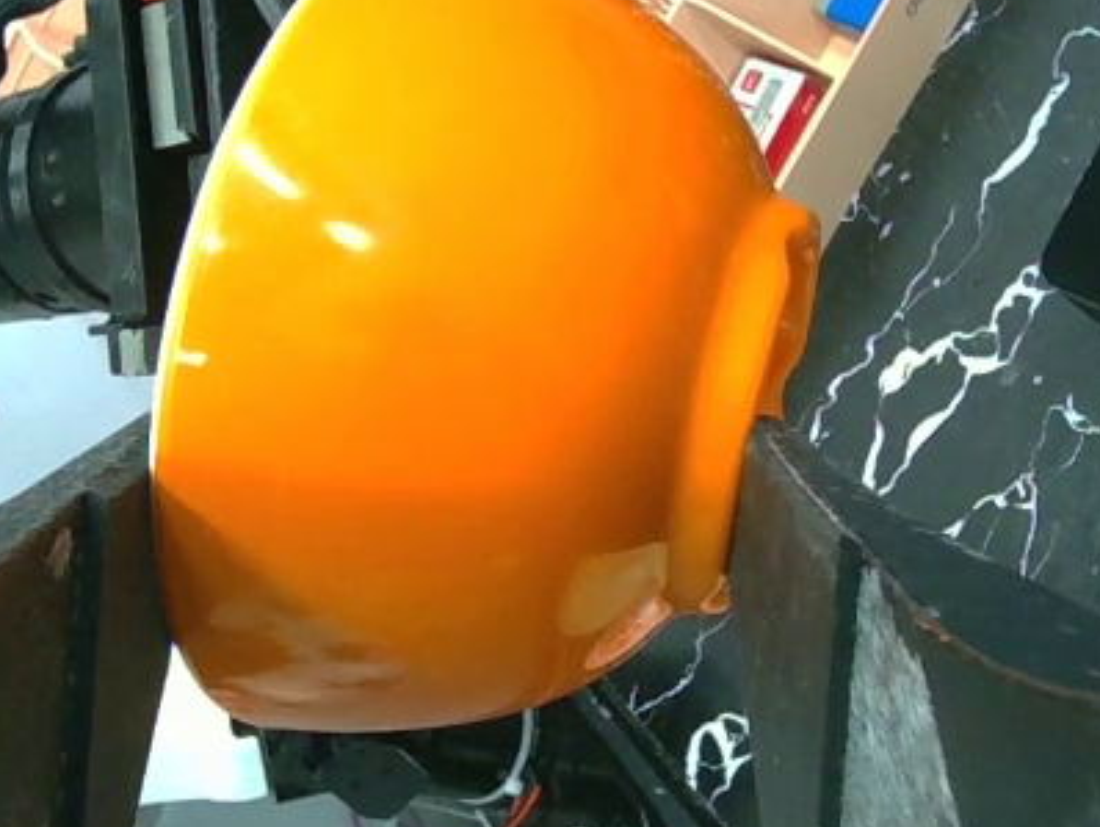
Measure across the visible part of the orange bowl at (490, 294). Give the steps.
Real span: about 6.4 cm
Edge pixels: (180, 262), (745, 436)
Span in the image = sqrt((745 - 180)^2 + (436 - 262)^2) = 591 px
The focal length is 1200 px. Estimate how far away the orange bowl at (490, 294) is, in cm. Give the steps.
Distance = focal length * real span / span in the image = 1200 * 6.4 / 591 = 13.0 cm
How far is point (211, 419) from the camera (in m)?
0.120
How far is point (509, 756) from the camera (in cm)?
53.3
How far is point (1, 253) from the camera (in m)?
0.270
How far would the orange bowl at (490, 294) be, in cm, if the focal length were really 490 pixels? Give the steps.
Distance = focal length * real span / span in the image = 490 * 6.4 / 591 = 5.3 cm
